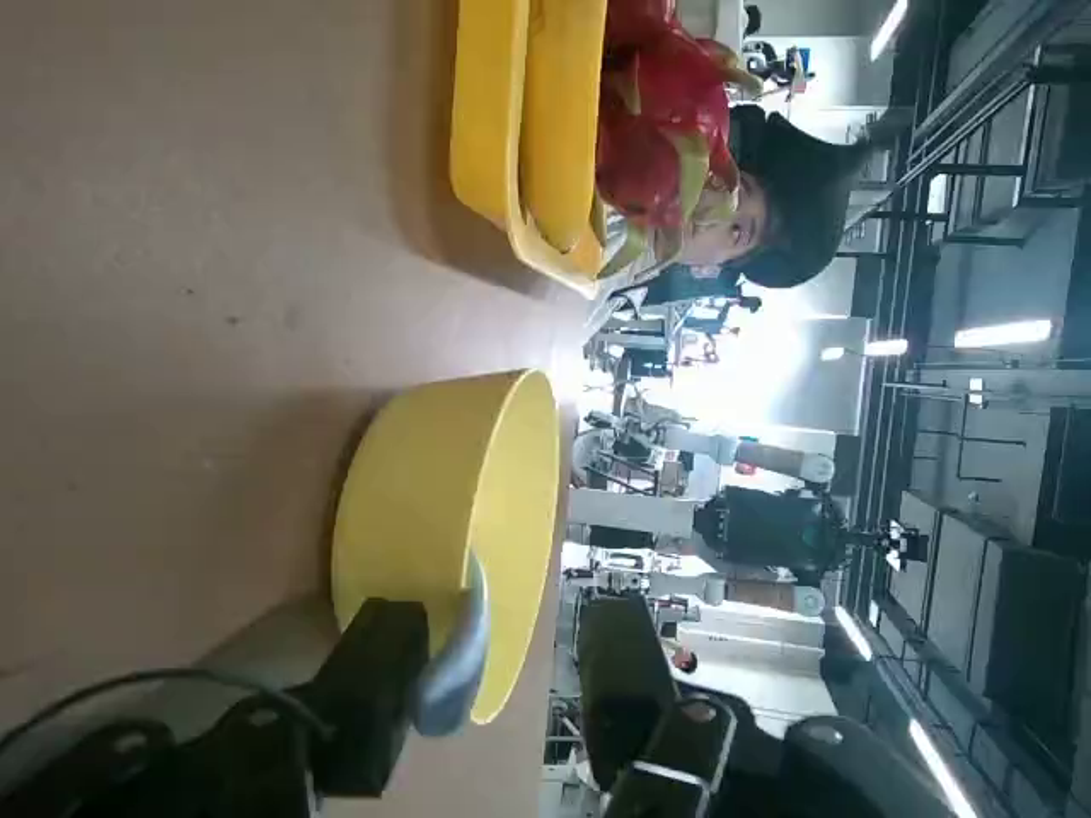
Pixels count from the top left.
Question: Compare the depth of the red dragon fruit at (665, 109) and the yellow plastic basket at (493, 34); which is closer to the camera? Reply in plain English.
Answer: Of the red dragon fruit at (665, 109) and the yellow plastic basket at (493, 34), the camera is closer to the yellow plastic basket.

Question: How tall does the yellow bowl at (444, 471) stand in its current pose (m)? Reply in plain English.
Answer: The yellow bowl at (444, 471) rises 0.047 m from the work surface.

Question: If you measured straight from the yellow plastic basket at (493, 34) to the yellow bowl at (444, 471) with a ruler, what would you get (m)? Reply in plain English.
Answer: As the crow flies, the yellow plastic basket at (493, 34) to the yellow bowl at (444, 471) is 0.159 m.

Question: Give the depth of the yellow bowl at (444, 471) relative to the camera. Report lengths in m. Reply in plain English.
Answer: The depth of the yellow bowl at (444, 471) is 0.179 m.

